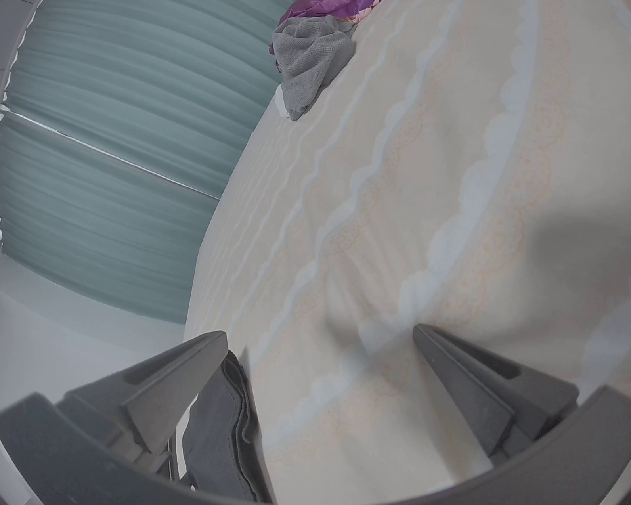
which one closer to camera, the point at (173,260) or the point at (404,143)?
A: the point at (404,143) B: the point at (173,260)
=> A: the point at (404,143)
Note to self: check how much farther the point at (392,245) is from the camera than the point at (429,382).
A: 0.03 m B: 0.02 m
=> A: 0.03 m
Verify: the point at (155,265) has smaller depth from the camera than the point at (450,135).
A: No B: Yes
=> A: No
